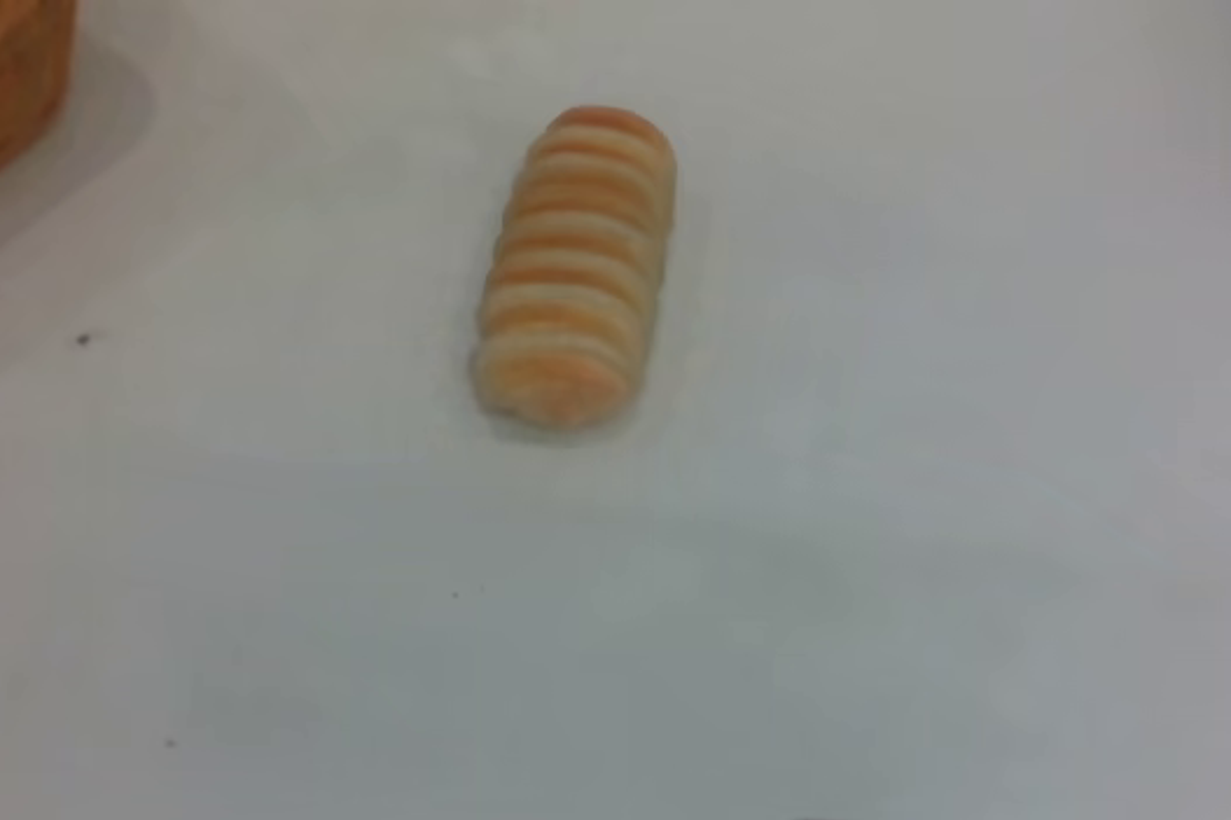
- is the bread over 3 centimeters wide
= yes
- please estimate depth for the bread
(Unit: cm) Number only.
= 50.5
